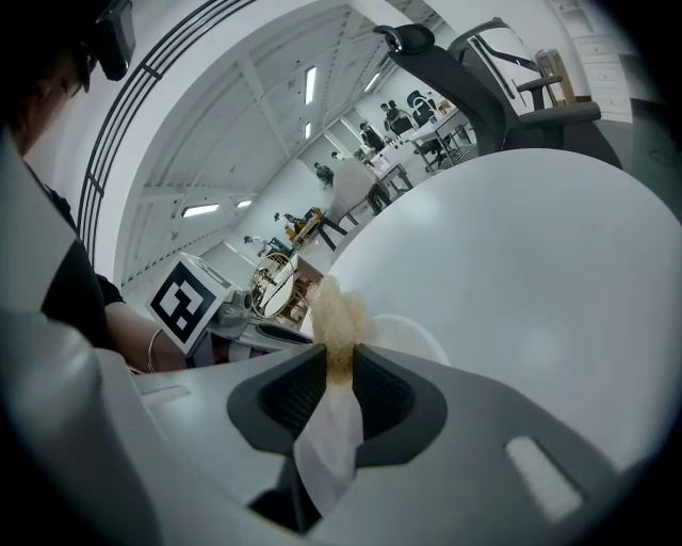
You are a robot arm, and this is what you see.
Which of the surface at x=388, y=161 and the surface at x=433, y=303 is at the front, depth-wise?

The surface at x=433, y=303

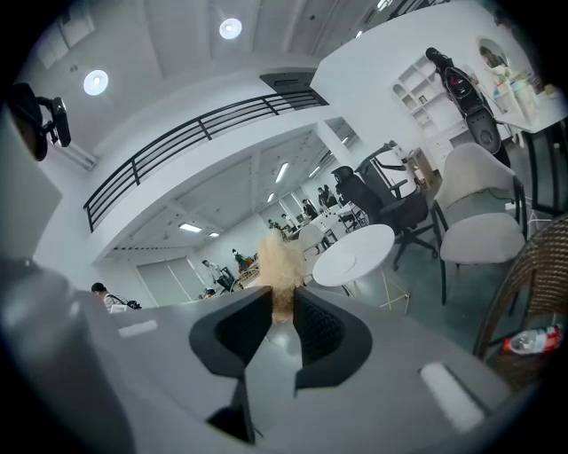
Which of the round white table at x=379, y=239 and the surface at x=349, y=135 is at the front, depth-wise?

The round white table at x=379, y=239

